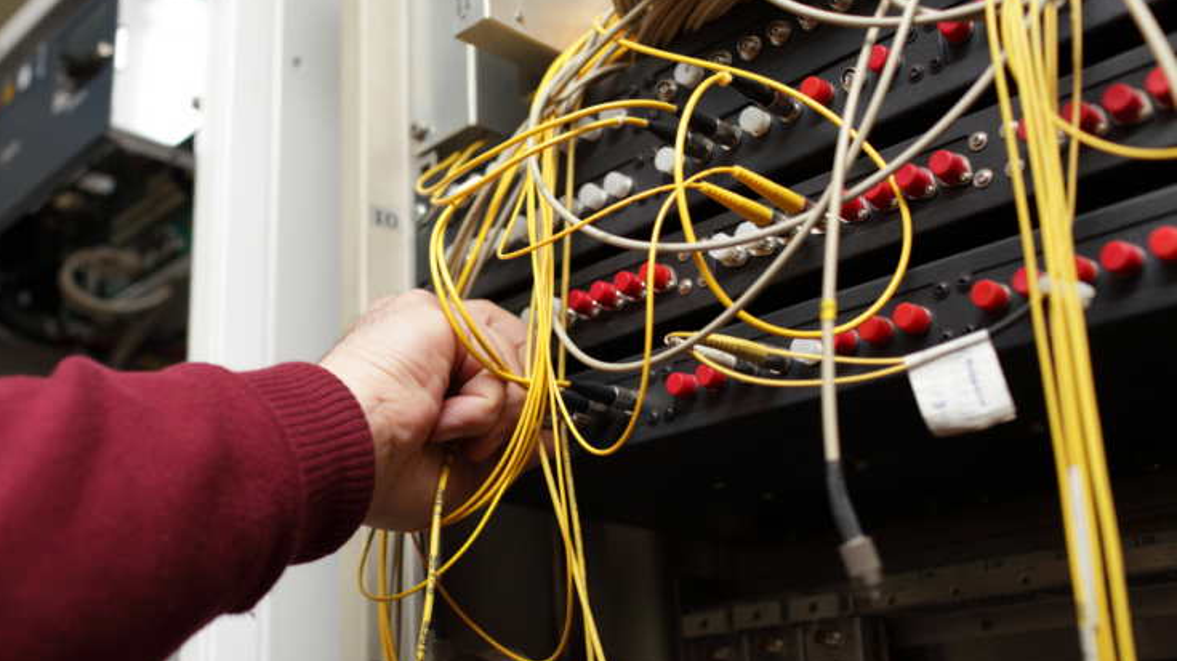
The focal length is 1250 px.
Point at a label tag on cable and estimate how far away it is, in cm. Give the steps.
Location: (960, 386)
Endpoints: (916, 352), (1006, 421)
Apparent span = sqrt((1006 - 916)^2 + (421 - 352)^2) = 113 px
True span ≈ 4.8 cm
Distance from the camera = focal length * true span / apparent span = 1250 * 4.8 / 113 = 53.1 cm
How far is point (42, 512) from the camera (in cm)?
55.9
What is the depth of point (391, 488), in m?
0.744
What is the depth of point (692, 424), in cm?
67.1
